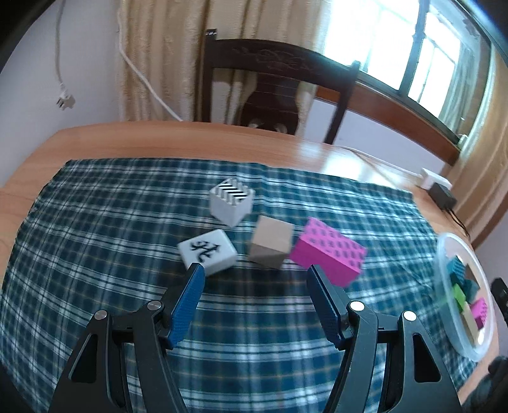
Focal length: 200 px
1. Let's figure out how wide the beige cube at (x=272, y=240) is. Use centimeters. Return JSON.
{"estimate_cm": 3.0}
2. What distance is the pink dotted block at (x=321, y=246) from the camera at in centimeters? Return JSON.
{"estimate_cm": 14.9}
